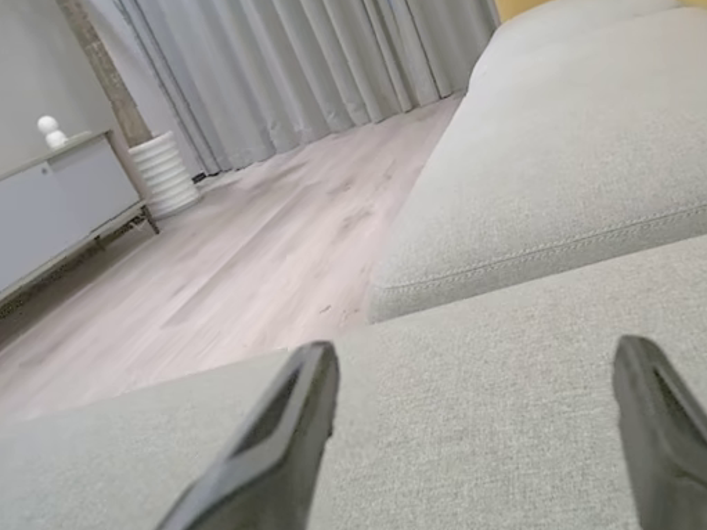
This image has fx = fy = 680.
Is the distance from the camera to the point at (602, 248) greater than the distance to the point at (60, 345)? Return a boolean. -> false
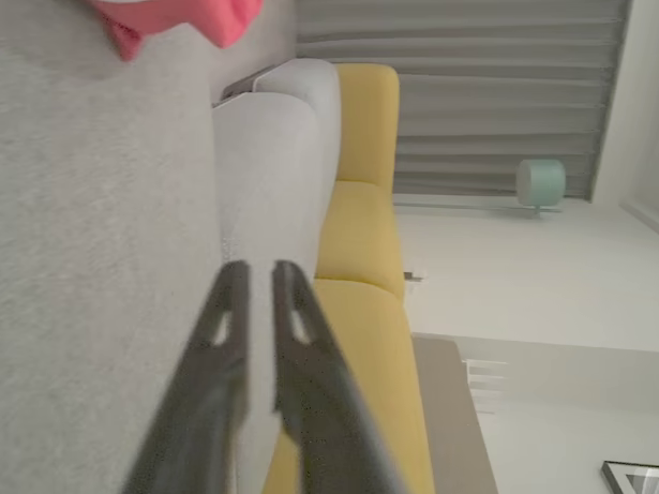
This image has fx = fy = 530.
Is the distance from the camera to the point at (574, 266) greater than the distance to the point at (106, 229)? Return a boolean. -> true
